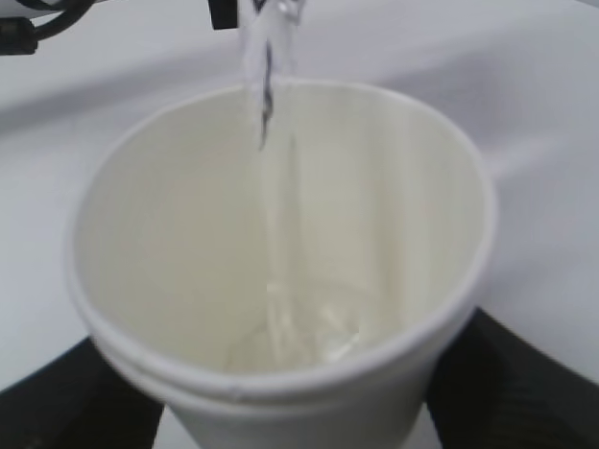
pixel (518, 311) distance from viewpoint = 19.5 centimetres
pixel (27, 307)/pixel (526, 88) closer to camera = pixel (27, 307)
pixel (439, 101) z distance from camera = 33.1 centimetres
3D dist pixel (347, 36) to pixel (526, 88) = 18.1 centimetres
